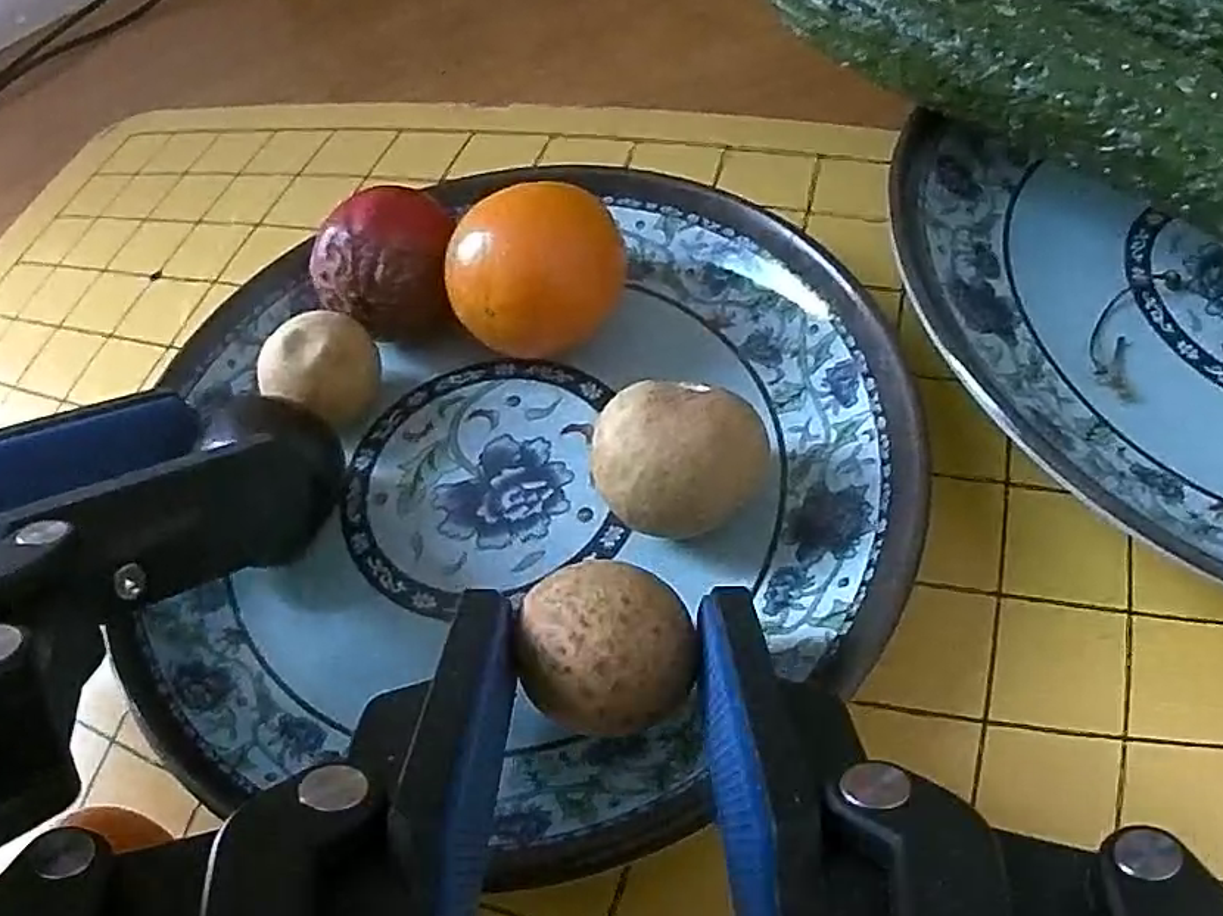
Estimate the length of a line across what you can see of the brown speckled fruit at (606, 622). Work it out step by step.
Physical size ≈ 2.2 cm
Edge pixels: (606, 560), (606, 737)
Size in pixels = 737 − 560 = 177 px
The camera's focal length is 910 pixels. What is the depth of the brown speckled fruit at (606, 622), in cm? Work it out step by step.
Distance = focal length × physical size / size in pixels = 910 × 2.2 / 177 = 11.3 cm
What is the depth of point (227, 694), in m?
0.13
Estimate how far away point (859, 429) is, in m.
0.14
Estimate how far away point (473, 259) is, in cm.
15.2
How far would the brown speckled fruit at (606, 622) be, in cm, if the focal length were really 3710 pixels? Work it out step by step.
Distance = focal length × physical size / size in pixels = 3710 × 2.2 / 177 = 46.1 cm
